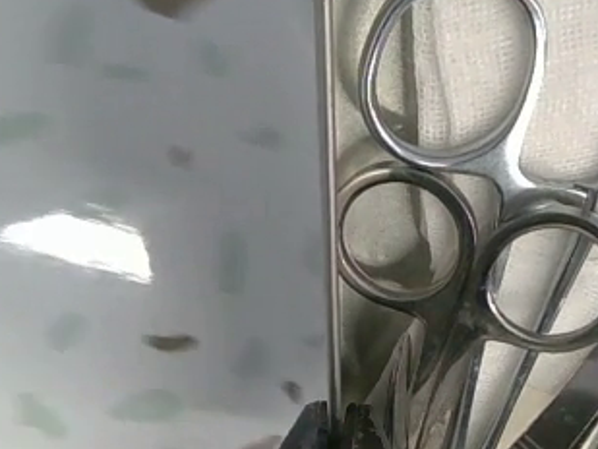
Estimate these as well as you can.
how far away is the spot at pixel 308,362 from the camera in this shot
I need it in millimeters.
Depth: 236 mm.

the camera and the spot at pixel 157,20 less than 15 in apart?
Yes.

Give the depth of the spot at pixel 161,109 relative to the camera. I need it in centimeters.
Estimated at 19.2 cm.

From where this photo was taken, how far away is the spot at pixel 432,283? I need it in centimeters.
13.1 cm from the camera.

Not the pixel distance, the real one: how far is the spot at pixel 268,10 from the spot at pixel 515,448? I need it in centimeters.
About 12.0 cm apart.

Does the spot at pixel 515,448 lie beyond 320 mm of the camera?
No.

